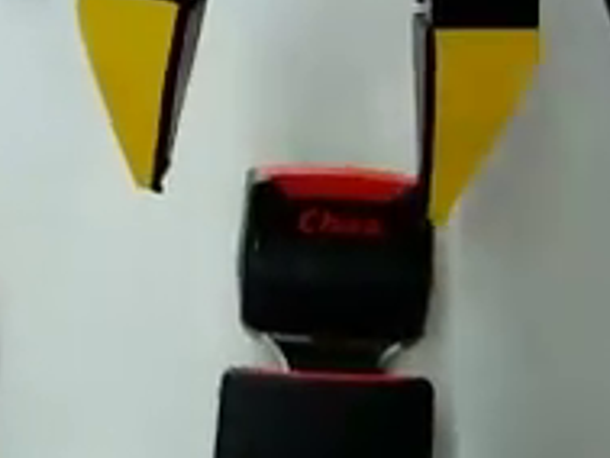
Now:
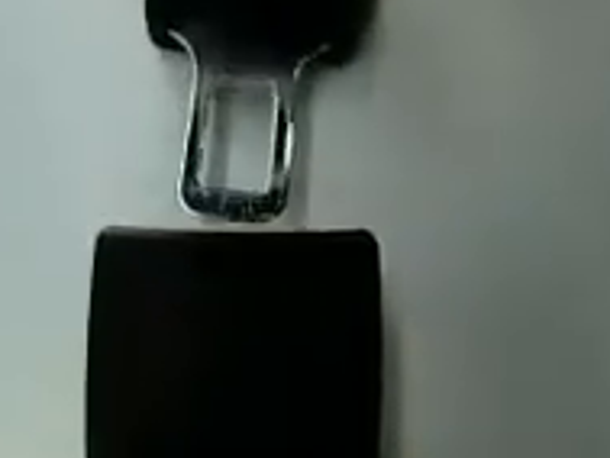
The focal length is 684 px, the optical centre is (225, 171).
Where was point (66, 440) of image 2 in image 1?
out of view
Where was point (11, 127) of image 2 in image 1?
out of view
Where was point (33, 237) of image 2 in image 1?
out of view
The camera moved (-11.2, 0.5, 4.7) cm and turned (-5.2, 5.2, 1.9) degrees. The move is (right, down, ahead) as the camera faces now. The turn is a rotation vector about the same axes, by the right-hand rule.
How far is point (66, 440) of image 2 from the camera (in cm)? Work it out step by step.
In image 1: out of view, so can't triangulate
Depth by eye ~ 13.0 cm
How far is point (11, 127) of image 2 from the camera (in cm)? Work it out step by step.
In image 1: out of view, so can't triangulate
Depth by eye ~ 15.6 cm
